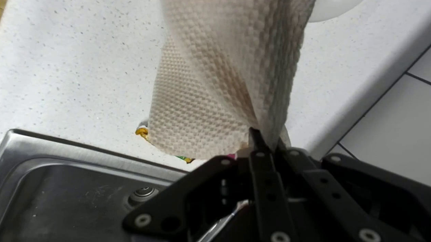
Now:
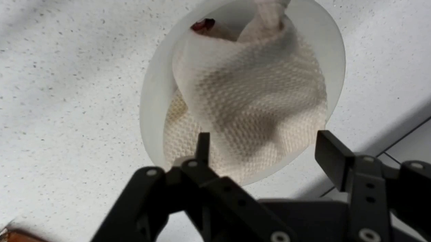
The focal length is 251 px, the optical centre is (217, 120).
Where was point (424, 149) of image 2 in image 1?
out of view
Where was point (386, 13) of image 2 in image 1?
out of view
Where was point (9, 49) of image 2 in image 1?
out of view
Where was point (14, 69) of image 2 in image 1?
out of view
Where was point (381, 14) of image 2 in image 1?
out of view
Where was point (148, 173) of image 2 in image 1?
on the gripper
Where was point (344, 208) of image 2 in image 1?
on the gripper
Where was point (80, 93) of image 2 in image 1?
out of view
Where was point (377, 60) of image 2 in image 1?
out of view
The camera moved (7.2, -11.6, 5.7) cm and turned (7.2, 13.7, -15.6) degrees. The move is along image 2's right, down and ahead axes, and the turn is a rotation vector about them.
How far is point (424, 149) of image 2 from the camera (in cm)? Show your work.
In image 1: out of view, so can't triangulate
Depth ≈ 49.9 cm
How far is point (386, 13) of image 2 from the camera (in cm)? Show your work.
In image 1: out of view, so can't triangulate
Depth ≈ 32.2 cm
